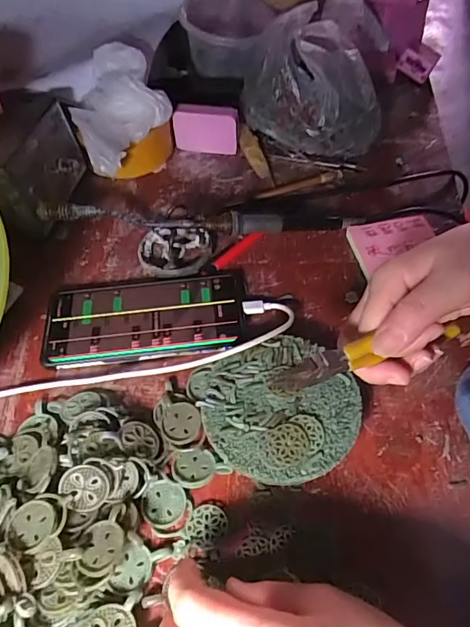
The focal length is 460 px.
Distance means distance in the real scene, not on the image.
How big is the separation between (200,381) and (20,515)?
0.145 m

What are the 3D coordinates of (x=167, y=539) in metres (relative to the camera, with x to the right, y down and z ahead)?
(-0.042, 0.143, 0.290)

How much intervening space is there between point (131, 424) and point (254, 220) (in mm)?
218

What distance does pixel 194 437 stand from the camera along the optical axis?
32.6 cm

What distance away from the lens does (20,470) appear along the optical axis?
1.023 ft

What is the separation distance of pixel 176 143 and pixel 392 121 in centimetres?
28.0

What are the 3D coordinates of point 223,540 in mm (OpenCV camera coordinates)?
(-7, 142, 287)

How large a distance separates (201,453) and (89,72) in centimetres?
42.9

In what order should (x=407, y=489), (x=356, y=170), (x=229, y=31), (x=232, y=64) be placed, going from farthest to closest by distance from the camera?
(x=229, y=31)
(x=232, y=64)
(x=356, y=170)
(x=407, y=489)

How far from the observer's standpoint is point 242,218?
42.8 centimetres

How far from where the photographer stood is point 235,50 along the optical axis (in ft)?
1.884

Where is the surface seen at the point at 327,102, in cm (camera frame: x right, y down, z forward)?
(9.9, -22.4, 49.7)

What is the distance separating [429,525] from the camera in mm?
290

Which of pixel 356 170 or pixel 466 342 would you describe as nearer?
pixel 466 342

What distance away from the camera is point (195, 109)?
20.53 inches

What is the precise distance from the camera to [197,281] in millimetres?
415

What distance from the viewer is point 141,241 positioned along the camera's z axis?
0.459 meters

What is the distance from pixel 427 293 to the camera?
26.3 centimetres

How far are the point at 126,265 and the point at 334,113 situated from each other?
27.3 centimetres

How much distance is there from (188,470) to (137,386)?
0.270ft

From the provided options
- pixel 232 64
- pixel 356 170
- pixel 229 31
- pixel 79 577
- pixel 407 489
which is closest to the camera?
pixel 79 577

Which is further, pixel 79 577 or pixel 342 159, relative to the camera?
pixel 342 159

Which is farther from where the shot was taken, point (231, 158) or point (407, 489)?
point (231, 158)
